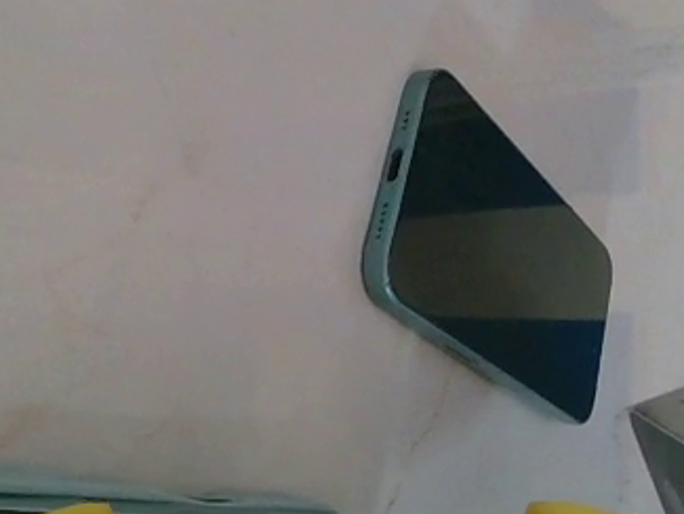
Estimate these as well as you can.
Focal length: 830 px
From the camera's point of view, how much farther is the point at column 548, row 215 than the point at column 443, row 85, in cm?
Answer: Around 5.4 cm.
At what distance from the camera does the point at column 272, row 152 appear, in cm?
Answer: Around 18.8 cm.
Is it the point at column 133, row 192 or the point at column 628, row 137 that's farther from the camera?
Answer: The point at column 628, row 137.
